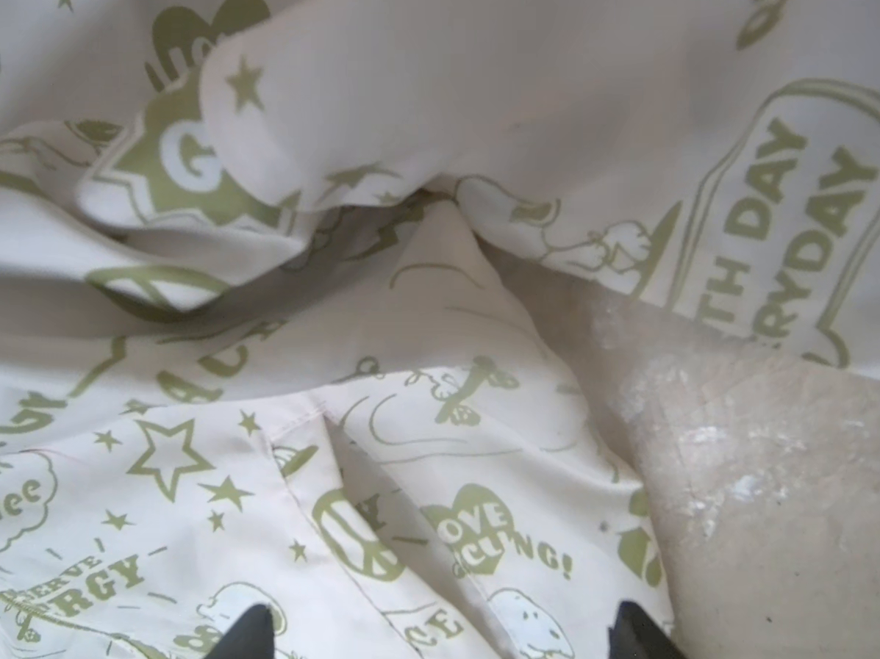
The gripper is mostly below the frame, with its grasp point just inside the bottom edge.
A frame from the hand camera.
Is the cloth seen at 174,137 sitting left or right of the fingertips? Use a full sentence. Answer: To center on the cloth seen at 174,137, the arm must translate left.
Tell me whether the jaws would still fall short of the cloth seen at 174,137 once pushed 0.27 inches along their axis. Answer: yes
